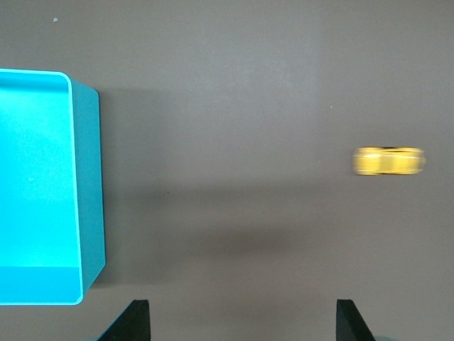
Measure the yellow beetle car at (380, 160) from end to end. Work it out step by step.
True size ≈ 13.2 cm
Opposite edges: (353, 160), (425, 160)
Size in the image = 425 − 353 = 72 px
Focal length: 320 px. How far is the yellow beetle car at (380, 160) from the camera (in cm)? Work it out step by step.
Depth = focal length × true size ÷ size in the image = 320 × 13.2 ÷ 72 = 58.7 cm
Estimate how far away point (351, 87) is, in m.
0.524
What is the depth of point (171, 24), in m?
0.486
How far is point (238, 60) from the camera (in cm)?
50.3
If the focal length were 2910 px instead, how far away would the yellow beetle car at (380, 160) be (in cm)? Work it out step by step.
Depth = focal length × true size ÷ size in the image = 2910 × 13.2 ÷ 72 = 533.5 cm
